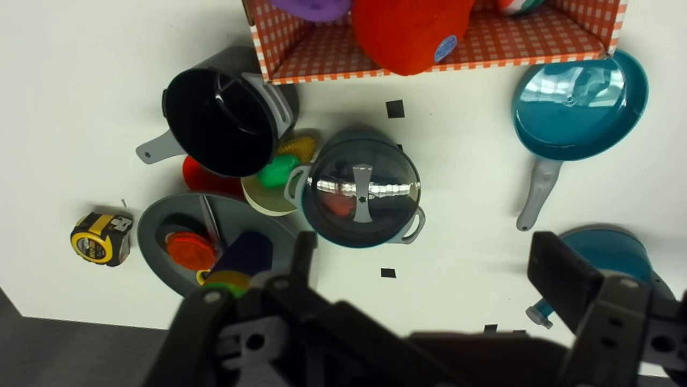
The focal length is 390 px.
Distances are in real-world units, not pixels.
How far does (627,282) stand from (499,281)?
0.471m

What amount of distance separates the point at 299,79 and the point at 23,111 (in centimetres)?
40.7

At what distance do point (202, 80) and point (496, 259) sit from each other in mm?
426

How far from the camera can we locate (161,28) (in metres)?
0.415

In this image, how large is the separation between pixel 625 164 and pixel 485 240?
175 millimetres

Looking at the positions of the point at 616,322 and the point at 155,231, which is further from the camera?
the point at 155,231

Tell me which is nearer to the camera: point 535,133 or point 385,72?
point 385,72

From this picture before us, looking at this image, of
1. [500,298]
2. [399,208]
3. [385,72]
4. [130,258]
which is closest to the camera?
[385,72]

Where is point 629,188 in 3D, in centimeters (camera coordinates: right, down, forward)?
(31.9, -0.6, 44.3)

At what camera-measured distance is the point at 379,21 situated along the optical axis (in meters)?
0.254

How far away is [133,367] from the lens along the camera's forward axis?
1.178 metres

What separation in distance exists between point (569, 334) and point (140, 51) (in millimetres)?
688

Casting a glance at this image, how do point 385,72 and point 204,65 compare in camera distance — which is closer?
point 385,72

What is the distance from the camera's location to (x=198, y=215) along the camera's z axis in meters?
0.534

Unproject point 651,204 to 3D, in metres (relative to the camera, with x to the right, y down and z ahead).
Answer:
(0.349, 0.012, 0.450)

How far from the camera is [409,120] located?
437mm

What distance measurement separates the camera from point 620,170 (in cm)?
43.2

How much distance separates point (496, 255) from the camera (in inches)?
20.79

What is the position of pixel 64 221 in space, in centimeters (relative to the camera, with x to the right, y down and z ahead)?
(-42.9, 4.2, 60.3)

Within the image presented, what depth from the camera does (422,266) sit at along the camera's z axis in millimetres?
560

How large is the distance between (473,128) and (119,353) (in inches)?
50.27

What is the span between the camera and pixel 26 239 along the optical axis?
0.638 meters

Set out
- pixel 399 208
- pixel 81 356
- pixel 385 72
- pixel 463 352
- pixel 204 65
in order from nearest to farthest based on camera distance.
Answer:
pixel 463 352, pixel 385 72, pixel 204 65, pixel 399 208, pixel 81 356
